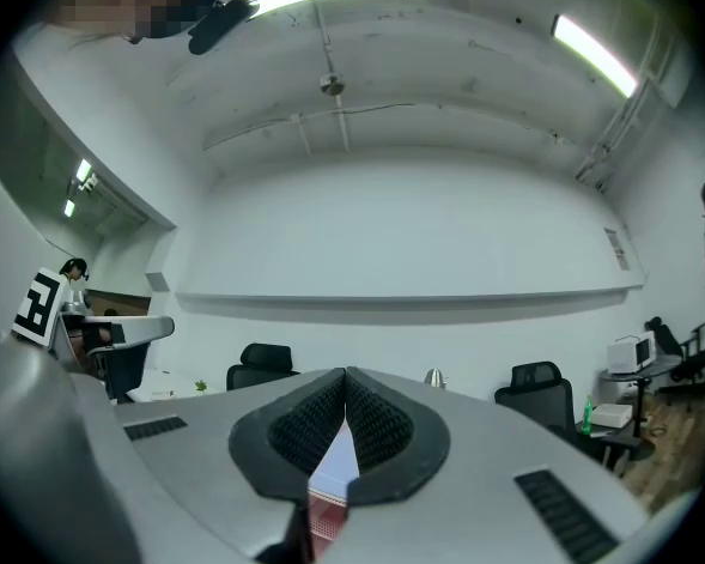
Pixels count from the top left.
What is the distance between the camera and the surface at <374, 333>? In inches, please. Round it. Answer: 46 in
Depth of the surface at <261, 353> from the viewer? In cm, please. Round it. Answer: 108 cm
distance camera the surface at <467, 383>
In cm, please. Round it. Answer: 97 cm
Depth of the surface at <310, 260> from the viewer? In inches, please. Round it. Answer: 50 in
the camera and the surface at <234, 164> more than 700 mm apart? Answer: yes
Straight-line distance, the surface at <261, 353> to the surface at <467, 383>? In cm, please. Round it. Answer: 136 cm
